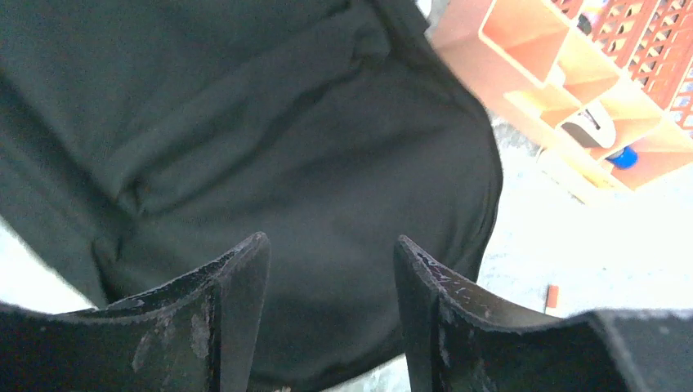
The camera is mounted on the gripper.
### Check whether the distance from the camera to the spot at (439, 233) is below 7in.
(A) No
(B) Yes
A

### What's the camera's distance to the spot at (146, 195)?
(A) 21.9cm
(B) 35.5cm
A

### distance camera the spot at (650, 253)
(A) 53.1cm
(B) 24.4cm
A

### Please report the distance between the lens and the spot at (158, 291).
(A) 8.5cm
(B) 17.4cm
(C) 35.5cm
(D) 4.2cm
A

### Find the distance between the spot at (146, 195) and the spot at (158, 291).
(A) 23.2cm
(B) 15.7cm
B

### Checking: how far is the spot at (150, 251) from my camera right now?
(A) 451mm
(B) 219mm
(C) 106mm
B

